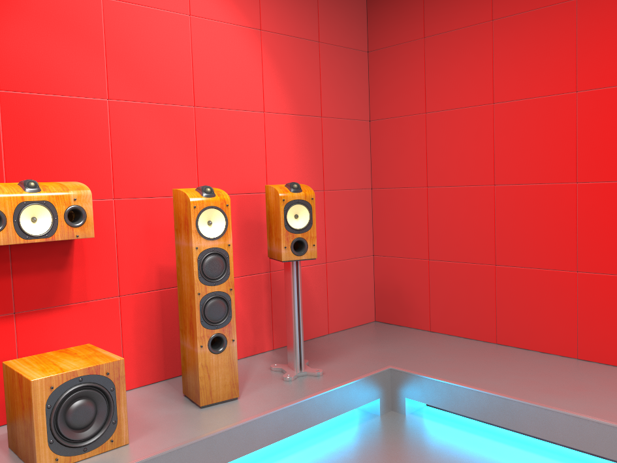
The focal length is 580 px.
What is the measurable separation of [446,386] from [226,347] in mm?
1152

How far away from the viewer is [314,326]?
3.94 metres

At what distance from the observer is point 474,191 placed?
368cm

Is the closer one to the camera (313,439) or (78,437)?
(78,437)

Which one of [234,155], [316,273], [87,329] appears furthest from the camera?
[316,273]

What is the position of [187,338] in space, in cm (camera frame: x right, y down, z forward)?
(-59, 52, 282)

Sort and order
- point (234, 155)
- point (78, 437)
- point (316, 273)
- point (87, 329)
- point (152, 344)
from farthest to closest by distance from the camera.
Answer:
point (316, 273)
point (234, 155)
point (152, 344)
point (87, 329)
point (78, 437)

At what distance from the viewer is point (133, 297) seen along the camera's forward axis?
3036 mm

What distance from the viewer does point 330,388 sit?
295 cm

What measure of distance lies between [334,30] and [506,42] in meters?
1.17

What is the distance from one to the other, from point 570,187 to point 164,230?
2.27 metres

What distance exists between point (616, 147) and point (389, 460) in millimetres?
1990

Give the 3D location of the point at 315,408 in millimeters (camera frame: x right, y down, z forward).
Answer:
(32, 874, 2863)

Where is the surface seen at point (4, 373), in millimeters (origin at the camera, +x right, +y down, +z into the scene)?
(-1228, 576, 2354)

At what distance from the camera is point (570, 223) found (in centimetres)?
325

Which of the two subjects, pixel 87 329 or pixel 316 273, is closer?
pixel 87 329

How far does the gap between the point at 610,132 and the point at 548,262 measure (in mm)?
794

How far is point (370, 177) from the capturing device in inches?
169

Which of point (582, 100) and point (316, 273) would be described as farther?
point (316, 273)

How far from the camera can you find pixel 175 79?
3.16 m

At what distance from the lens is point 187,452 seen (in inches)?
93.4

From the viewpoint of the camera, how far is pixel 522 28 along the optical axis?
3367 mm

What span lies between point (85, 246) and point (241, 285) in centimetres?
99
